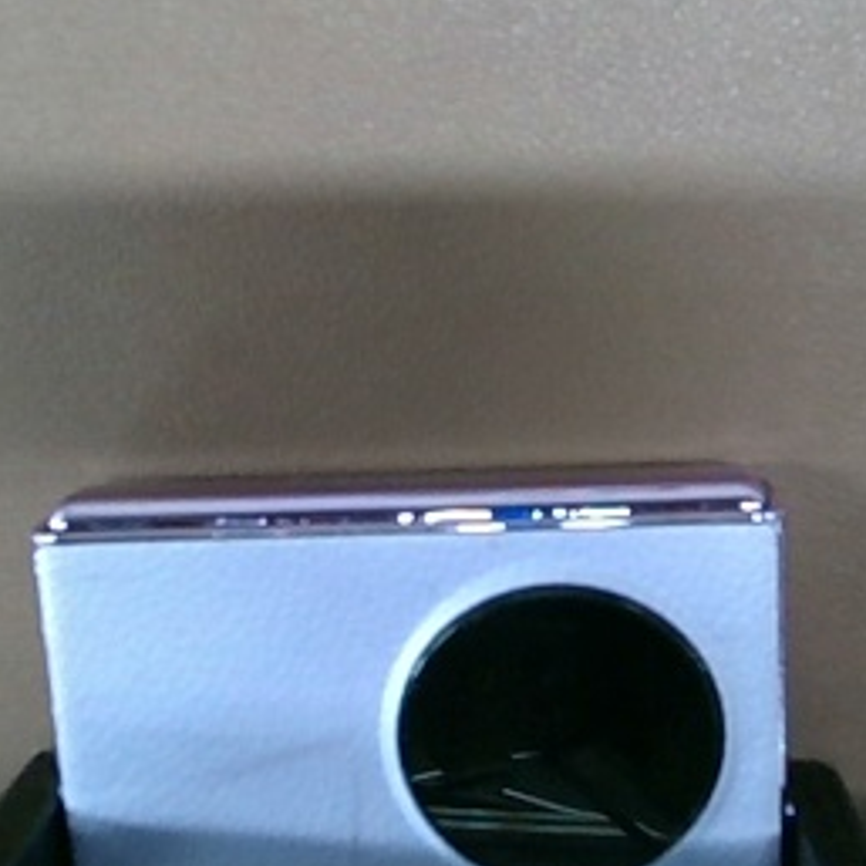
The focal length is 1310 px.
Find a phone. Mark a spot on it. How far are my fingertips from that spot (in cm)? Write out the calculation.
Where the fingertips would meet: at (437, 805), depth ≈ 16.4 cm
Phone: at (422, 749), depth ≈ 12.6 cm
Ahead = object depth - fingertip depth = 12.6 - 16.4 = -3.8 cm
Right of the fingertips ≈ 0.1 cm
Down from the fingertips ≈ -2.0 cm
Distance = √(ahead² + right² + down²) = √((-3.8)² + 0.1² + (-2.0)²) = 4.3 cm
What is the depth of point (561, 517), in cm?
12.4
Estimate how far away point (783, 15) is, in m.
0.131
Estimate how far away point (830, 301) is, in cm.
13.5
